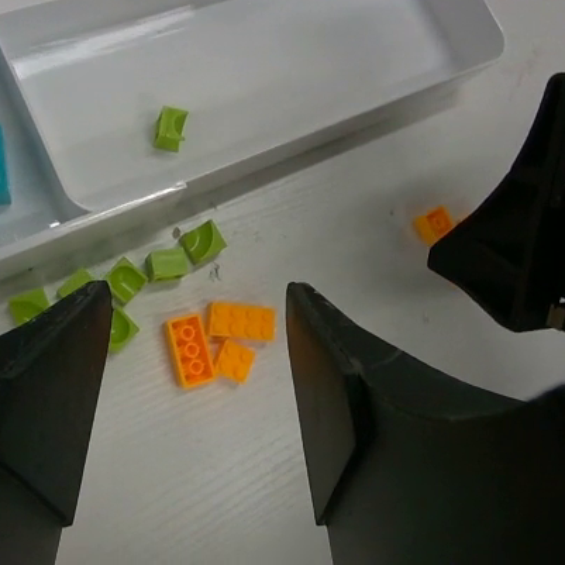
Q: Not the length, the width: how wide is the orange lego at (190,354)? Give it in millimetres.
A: 17
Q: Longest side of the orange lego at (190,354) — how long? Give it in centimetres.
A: 3.2
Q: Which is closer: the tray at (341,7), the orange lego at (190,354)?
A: orange lego
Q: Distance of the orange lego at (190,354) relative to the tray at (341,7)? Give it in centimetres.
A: 22.3
